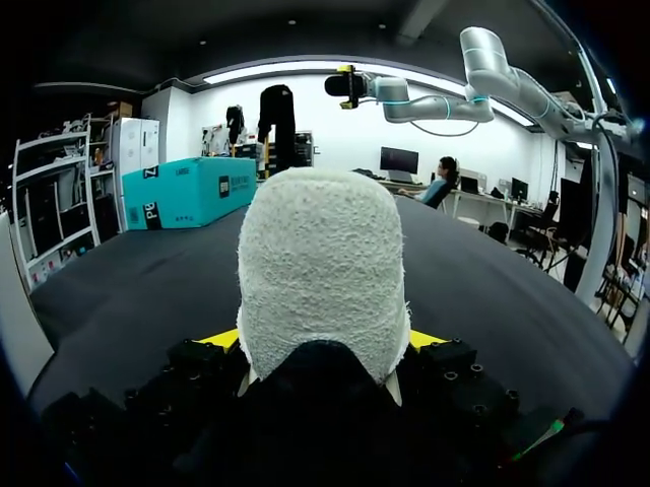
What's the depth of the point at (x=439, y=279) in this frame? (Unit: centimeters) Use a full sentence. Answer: Relative to the camera, the point at (x=439, y=279) sits at a depth of 23.4 cm.
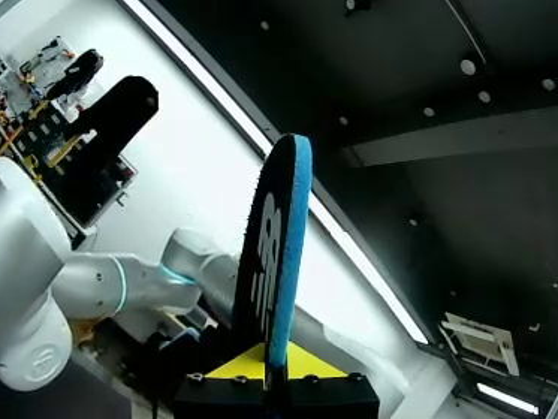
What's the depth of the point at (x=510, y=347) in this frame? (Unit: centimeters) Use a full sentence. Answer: Relative to the camera, the point at (x=510, y=347) sits at a depth of 240.2 cm.
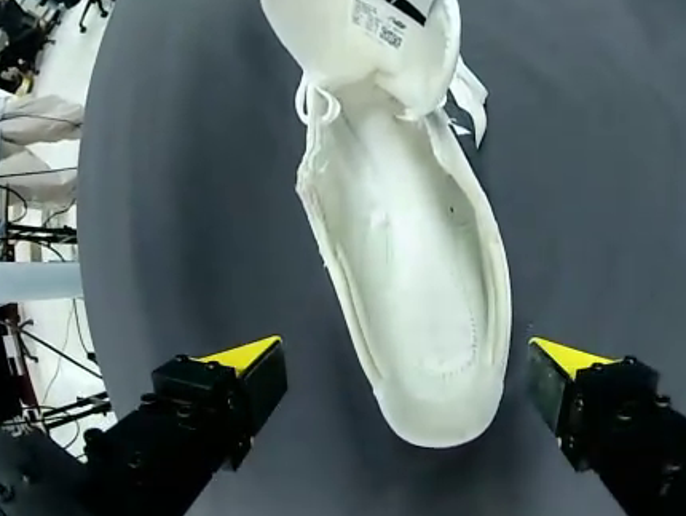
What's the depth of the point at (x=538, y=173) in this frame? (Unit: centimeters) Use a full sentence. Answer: Relative to the camera, the point at (x=538, y=173) sits at a depth of 19.4 cm.
